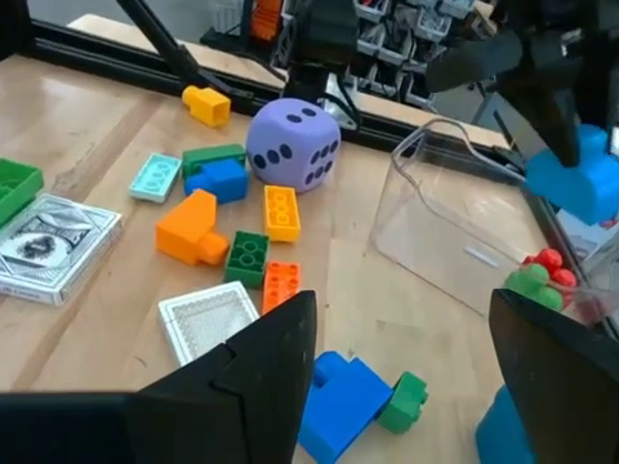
**Question:** which object is closer to the fingertips, the orange brick at (188, 242) or the purple die at (292, 142)? just the name please.
**Answer:** The orange brick

**Question:** Is the blue brick at (221, 178) positioned left of the gripper? Return a boolean.
**Answer:** True

